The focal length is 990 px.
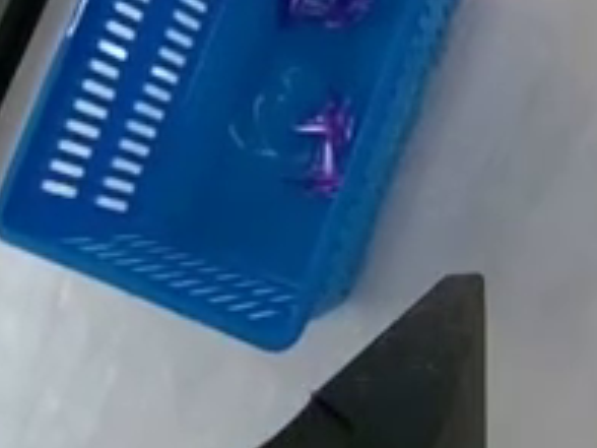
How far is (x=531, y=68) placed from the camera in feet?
1.05

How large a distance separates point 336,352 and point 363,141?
3.37 inches

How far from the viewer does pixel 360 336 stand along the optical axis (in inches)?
13.18

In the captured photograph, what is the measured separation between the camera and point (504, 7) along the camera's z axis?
329 mm

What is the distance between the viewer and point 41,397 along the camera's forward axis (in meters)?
0.38

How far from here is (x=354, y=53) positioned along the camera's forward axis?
347 mm

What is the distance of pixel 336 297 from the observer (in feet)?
1.03

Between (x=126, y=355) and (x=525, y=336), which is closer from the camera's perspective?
(x=525, y=336)

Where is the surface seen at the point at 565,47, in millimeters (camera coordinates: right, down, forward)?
(89, -59, 318)

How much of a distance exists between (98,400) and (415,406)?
312mm

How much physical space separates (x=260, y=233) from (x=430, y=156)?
66mm

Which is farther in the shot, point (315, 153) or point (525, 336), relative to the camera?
point (315, 153)

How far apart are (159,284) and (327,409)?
9.25 inches

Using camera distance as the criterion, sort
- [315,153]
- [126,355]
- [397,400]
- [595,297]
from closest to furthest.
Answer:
1. [397,400]
2. [595,297]
3. [315,153]
4. [126,355]

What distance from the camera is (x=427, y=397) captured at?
0.08m

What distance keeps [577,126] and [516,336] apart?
7.1cm

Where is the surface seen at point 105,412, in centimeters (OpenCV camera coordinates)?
(-6.6, 6.6, 37.2)

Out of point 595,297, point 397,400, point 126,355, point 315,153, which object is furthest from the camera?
point 126,355

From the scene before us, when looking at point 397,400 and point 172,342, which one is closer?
point 397,400

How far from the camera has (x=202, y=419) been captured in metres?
0.35

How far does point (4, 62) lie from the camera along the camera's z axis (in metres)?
0.41

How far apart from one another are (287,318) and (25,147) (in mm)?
101

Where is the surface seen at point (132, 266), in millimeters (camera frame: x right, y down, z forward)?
(-49, 13, 322)
